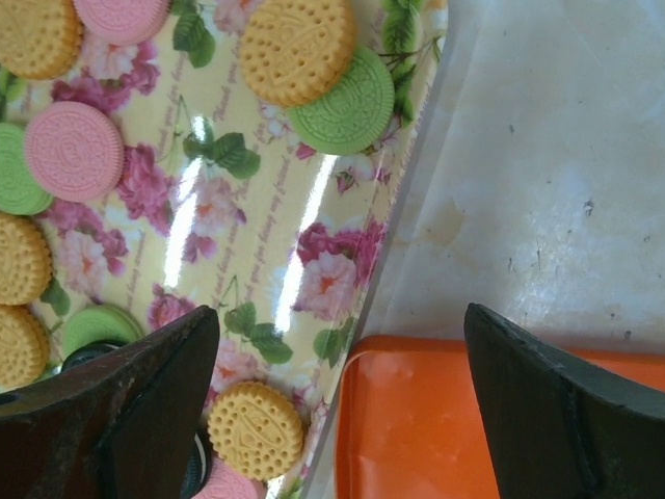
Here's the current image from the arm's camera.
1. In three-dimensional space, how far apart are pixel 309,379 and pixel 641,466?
17.3 cm or so.
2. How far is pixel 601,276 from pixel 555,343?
My estimate is 3.4 cm.
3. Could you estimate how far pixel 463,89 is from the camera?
That's 17.8 cm.
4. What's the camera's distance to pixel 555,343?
Close to 18.8 cm.
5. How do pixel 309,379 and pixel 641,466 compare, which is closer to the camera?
The nearer one is pixel 641,466.
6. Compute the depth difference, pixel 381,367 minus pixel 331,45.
Pixel 381,367 is 4.3 cm farther back.
